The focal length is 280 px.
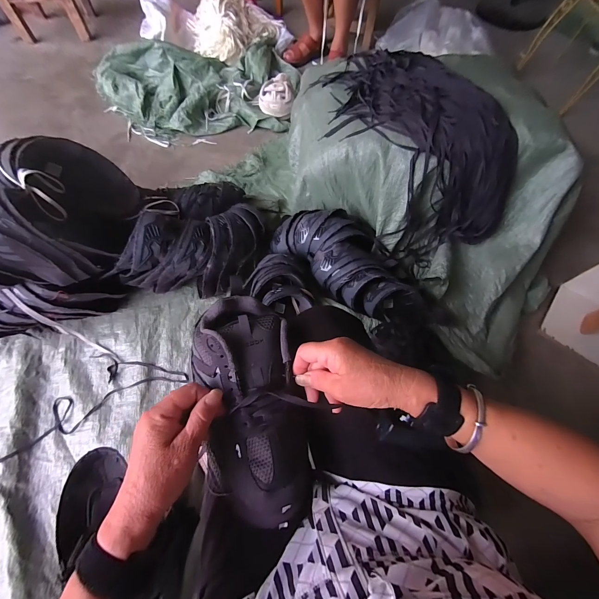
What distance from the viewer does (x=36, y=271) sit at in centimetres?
59.7

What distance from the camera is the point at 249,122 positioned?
46.23 inches

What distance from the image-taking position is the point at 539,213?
30.86 inches

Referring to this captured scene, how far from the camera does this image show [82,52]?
1.419 metres

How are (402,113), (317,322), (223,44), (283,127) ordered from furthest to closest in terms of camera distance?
(223,44), (283,127), (402,113), (317,322)

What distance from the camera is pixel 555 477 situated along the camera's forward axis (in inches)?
9.39

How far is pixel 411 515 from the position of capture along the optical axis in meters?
0.301

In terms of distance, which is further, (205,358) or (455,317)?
(455,317)

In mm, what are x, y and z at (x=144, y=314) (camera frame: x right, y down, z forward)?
(-446, 43, 810)

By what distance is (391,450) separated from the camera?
327mm

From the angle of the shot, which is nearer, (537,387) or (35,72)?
(537,387)

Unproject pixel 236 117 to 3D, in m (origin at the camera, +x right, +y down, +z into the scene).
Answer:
(-0.264, -0.766, 1.183)

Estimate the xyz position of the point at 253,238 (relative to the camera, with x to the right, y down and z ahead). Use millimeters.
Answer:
(-131, -172, 801)

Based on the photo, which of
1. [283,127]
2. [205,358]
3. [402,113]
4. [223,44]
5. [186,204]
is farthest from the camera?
[223,44]

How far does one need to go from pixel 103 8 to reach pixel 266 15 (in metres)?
1.005

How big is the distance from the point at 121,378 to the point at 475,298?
3.366ft

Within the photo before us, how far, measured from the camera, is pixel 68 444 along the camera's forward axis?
67.2 centimetres

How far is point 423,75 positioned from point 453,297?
0.634 meters

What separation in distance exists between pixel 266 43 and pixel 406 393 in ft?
5.732

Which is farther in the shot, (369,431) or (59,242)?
(59,242)

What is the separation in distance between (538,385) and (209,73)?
5.792 feet

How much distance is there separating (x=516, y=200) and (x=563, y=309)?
42.2 cm

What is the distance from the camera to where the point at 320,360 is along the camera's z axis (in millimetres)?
301
